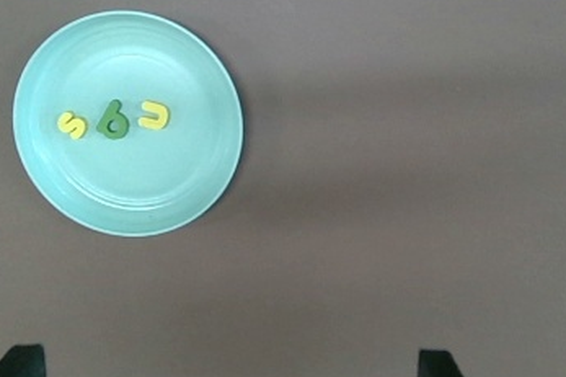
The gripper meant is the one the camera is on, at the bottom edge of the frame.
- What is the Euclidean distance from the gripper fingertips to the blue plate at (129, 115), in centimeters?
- Looks like 42.4 centimeters.
